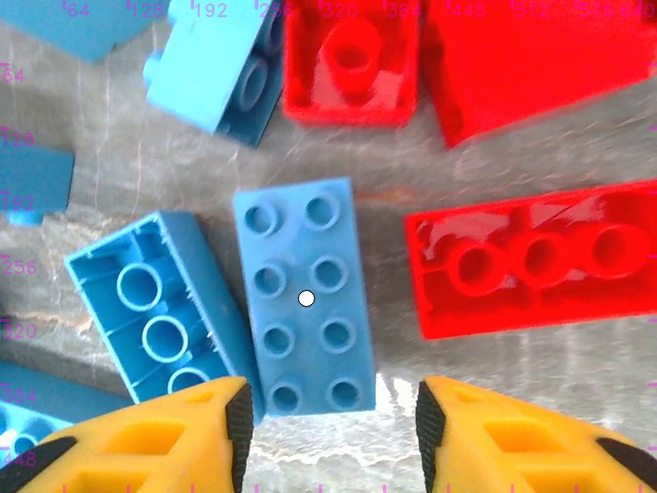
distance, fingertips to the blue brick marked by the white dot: 2.5 cm
